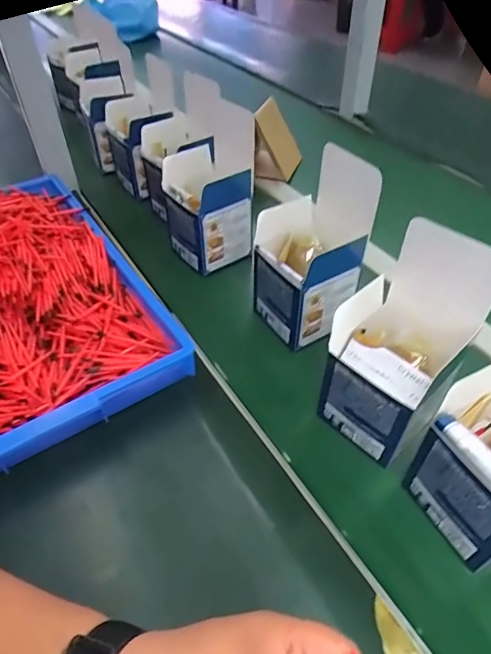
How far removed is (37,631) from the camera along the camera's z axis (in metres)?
0.258

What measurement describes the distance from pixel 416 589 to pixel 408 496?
87 millimetres

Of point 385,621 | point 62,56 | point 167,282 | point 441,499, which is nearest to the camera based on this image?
point 385,621

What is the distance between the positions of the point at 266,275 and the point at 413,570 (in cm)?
30.3

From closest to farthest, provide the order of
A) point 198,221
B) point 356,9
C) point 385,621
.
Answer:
point 385,621
point 198,221
point 356,9

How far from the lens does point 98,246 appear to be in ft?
1.787

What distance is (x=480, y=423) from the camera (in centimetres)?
34.4

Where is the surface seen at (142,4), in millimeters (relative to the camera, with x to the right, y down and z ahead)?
(-329, -1036, 1458)

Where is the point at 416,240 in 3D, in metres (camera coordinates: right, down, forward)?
(0.134, -0.068, 0.356)

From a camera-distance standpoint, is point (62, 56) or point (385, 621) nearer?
point (385, 621)

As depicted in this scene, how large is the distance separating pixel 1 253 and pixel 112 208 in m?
0.306

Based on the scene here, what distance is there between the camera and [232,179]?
1.723 ft

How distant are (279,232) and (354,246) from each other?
8.9cm

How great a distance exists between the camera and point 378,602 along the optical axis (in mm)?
321

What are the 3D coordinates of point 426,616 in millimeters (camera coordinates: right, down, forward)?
(157, 251, 394)

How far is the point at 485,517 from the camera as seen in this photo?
0.303 metres

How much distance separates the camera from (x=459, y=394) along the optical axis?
1.060 feet

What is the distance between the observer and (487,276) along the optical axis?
12.83 inches

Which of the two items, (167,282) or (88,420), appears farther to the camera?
(167,282)

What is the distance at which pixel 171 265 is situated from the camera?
63.8 centimetres

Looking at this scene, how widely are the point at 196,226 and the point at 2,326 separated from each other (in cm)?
24.1

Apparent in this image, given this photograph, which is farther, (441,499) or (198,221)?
(198,221)

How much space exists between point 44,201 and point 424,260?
1.626 ft
